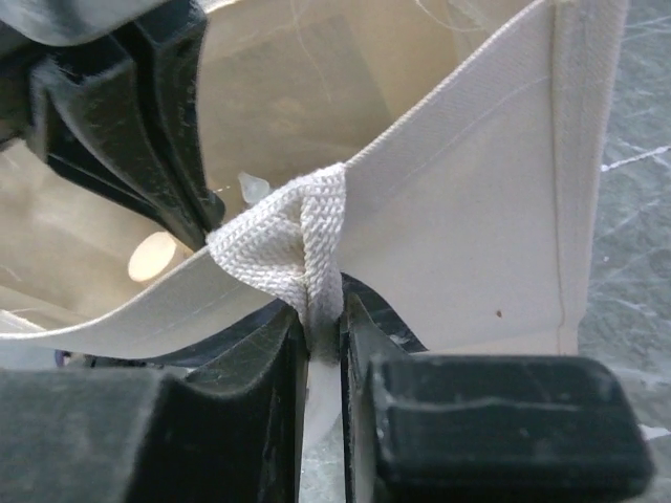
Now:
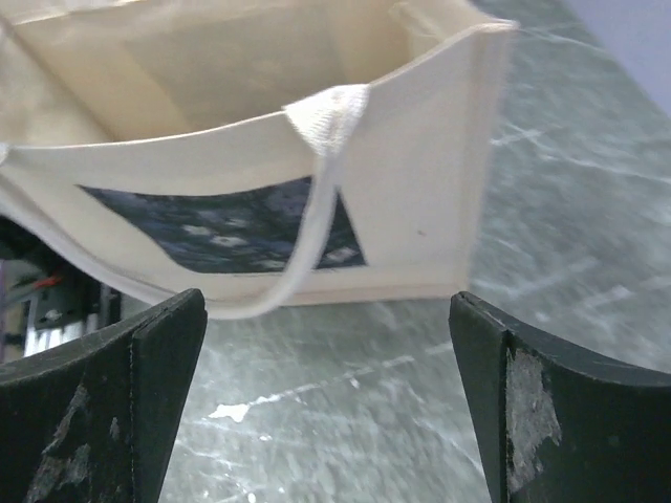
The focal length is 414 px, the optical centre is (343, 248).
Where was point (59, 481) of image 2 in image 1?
on the gripper
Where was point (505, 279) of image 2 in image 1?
[639, 359]
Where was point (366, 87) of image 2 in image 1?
moved
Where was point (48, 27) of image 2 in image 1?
hidden
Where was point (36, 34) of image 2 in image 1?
hidden
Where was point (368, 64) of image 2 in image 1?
[411, 86]
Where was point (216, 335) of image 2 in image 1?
hidden
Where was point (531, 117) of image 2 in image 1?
[653, 132]
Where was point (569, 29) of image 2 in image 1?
out of view
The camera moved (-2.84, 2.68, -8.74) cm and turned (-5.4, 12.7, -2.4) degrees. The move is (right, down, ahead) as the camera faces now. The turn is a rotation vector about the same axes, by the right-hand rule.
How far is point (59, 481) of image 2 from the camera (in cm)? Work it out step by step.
Same point in image 1: it moves with the camera, so can't triangulate
Estimated depth ≈ 7.5 cm
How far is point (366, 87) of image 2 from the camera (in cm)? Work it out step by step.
Same point in image 1: it moved, so can't triangulate
Estimated depth ≈ 17.7 cm
